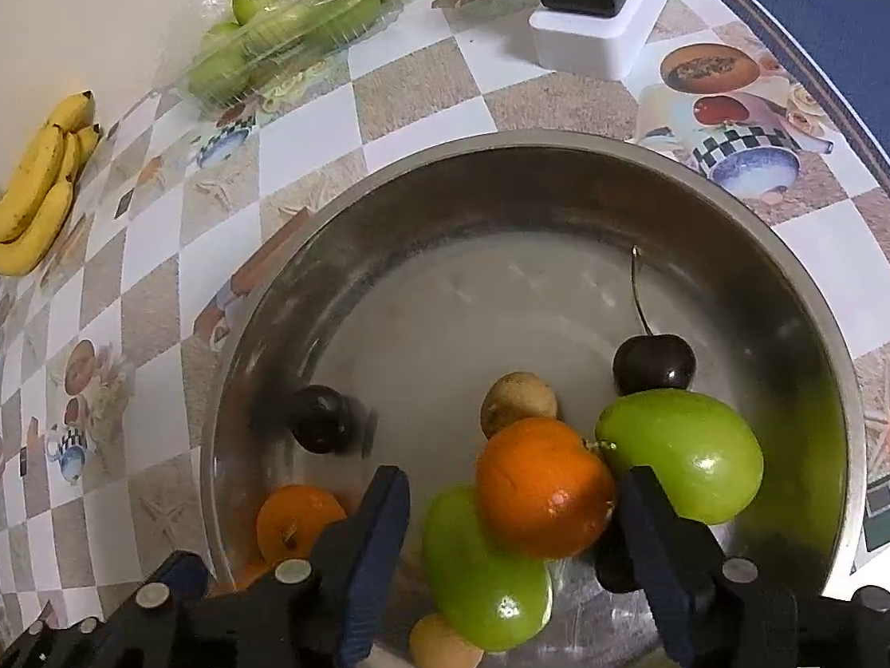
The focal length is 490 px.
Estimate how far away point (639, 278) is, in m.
0.176
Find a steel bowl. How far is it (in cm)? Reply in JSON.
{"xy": [514, 140], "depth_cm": 17.0}
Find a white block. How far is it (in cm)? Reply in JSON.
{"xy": [604, 41], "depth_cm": 18.6}
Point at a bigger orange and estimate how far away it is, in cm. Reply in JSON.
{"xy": [546, 487], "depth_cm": 12.0}
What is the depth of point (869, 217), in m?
0.162
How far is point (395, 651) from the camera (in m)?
0.161
